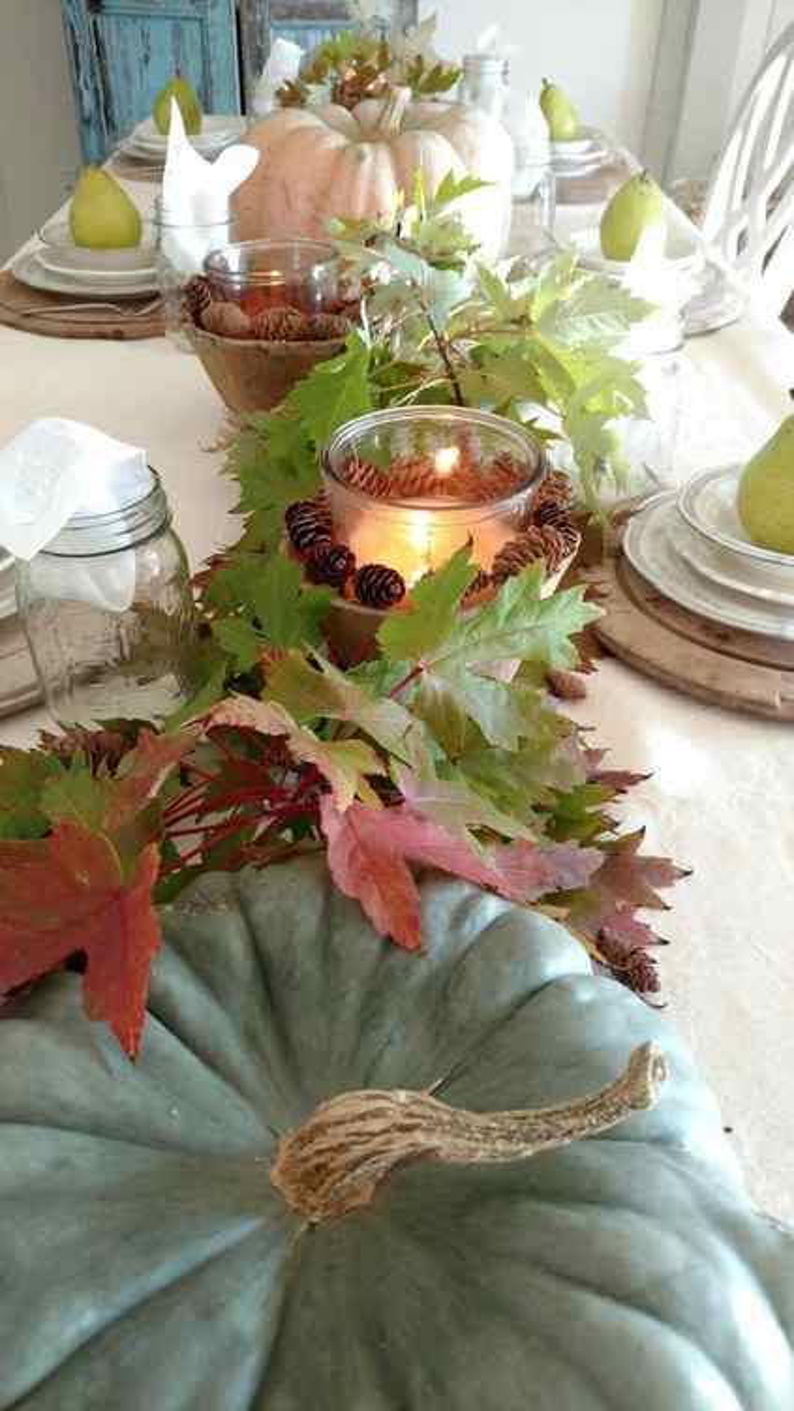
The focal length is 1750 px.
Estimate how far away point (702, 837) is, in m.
1.457
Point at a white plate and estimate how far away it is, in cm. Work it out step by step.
Location: (76, 282)
Opposite edges: (12, 271), (154, 293)
Apparent size = √((154 − 12)² + (293 − 271)²) = 144 px
Physical size ≈ 19.8 cm
Depth = focal length × physical size / apparent size = 1750 × 19.8 / 144 = 240.6 cm
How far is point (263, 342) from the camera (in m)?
1.778
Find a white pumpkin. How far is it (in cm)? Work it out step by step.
Location: (374, 166)
Opposite edges: (241, 186), (511, 158)
Apparent size = √((511 − 241)² + (186 − 158)²) = 271 px
Physical size ≈ 34.8 cm
Depth = focal length × physical size / apparent size = 1750 × 34.8 / 271 = 224.7 cm
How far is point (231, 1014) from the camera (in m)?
1.136
